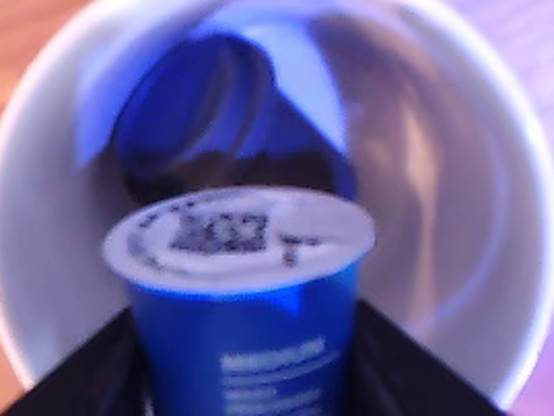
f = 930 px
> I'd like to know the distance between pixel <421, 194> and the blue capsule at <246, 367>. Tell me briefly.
Close to 10.0 centimeters.
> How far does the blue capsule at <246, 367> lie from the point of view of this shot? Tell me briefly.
Looks like 10.7 centimeters.
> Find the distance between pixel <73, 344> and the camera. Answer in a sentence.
I'd estimate 14.6 centimeters.
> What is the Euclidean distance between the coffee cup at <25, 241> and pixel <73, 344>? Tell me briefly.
About 1.8 centimeters, straight-line.
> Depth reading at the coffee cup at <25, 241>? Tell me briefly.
Estimated at 14.0 centimeters.
